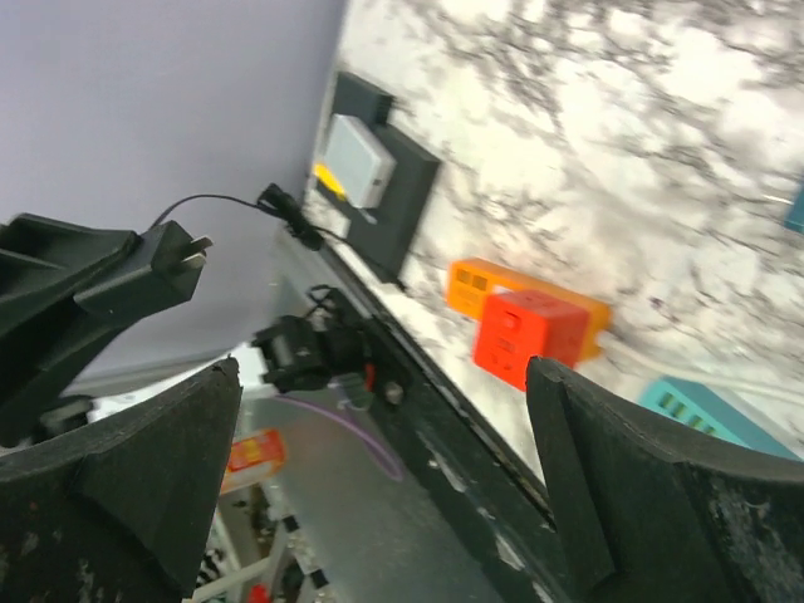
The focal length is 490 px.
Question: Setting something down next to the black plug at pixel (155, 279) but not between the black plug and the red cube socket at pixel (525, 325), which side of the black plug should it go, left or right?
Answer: Left

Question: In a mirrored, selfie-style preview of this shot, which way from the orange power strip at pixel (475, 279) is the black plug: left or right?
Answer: Right

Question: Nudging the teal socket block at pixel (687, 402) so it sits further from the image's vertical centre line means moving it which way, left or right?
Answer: Right

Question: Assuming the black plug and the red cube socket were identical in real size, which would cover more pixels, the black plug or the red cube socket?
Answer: The black plug

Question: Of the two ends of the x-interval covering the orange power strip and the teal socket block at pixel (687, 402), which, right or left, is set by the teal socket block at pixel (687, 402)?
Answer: Right

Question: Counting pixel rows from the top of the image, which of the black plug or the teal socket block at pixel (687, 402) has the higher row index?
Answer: The teal socket block

